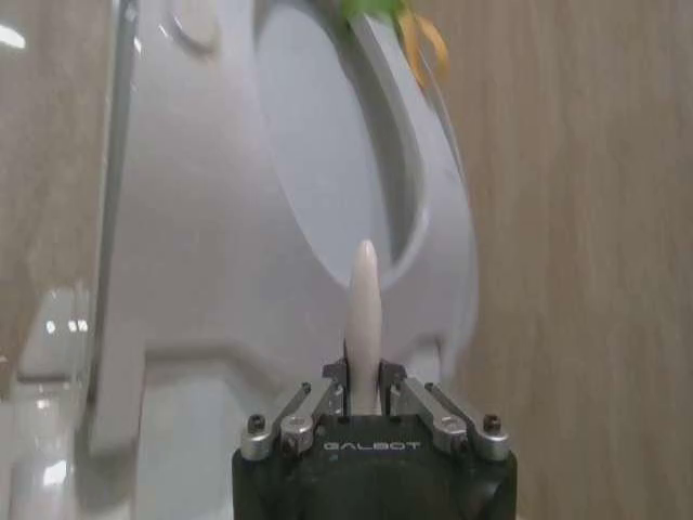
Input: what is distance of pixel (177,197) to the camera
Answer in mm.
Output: Maybe 207mm.
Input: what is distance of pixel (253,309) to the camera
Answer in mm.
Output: Maybe 237mm.
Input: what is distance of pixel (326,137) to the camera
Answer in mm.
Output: Maybe 395mm.
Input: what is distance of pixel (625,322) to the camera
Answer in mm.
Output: Maybe 539mm.
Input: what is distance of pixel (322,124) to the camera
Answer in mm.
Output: Maybe 394mm.
